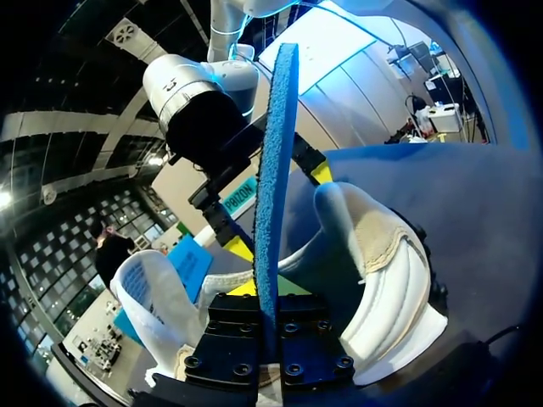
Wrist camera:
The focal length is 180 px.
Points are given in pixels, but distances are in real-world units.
The segment joining the spot at [326, 100] and the spot at [336, 131] has a length of 39 cm.
The segment joining the spot at [125, 193] and the spot at [263, 97] has a length of 762 cm.
Measured from the camera, the spot at [125, 193] is 599 cm away.
Along the camera's viewing axis, the spot at [320, 136] is 188 cm out.
Of the spot at [305, 86] and the spot at [326, 100], the more remote from the camera is the spot at [326, 100].
The spot at [263, 97] is at a depth of 177 cm.
